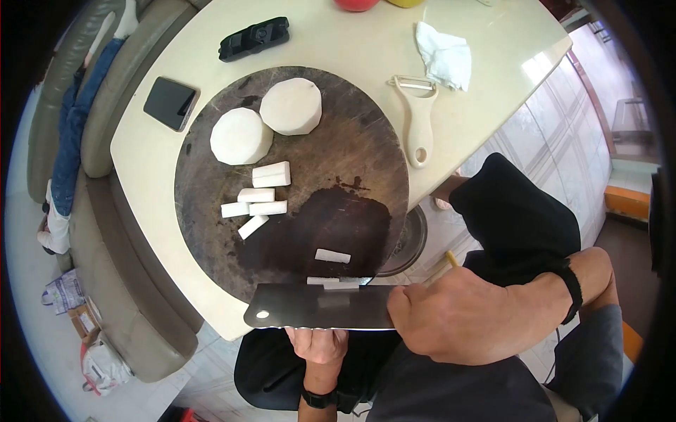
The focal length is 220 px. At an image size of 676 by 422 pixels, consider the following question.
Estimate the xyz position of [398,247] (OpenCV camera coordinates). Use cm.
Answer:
(21.7, 8.6, 73.6)

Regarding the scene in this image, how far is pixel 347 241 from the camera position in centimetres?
23.6

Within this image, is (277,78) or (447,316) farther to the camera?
(277,78)

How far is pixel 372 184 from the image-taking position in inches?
8.75

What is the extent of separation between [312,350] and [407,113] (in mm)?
299

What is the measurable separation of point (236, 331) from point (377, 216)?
324mm

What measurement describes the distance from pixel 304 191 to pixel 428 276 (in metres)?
0.702

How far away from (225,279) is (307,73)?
28.1cm

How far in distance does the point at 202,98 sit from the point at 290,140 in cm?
20.3

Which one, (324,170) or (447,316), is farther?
(324,170)

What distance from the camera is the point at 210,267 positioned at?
26.2 centimetres

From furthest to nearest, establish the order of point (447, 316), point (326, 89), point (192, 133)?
point (192, 133) → point (326, 89) → point (447, 316)

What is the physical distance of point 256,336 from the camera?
1.234ft

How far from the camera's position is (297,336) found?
0.207 metres

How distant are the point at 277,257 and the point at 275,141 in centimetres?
13.6

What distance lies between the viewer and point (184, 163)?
23.9 centimetres

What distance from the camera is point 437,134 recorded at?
0.238 m

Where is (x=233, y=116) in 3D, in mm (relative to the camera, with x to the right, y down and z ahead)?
(-105, -109, 185)

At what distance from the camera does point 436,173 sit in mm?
249

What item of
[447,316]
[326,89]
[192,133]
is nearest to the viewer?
[447,316]

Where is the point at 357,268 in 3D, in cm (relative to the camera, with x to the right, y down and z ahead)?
(2.3, 5.2, 24.1)

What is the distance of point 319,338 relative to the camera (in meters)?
0.205
